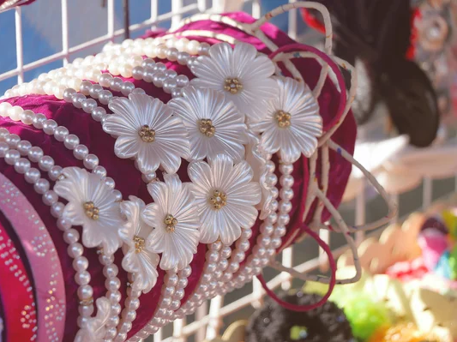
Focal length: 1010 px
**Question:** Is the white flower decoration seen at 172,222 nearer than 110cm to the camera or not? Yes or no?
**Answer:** Yes.

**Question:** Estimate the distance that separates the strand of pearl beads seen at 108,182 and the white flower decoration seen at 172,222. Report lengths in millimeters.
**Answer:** 35mm.

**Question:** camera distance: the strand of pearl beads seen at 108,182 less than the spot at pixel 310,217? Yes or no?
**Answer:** Yes.

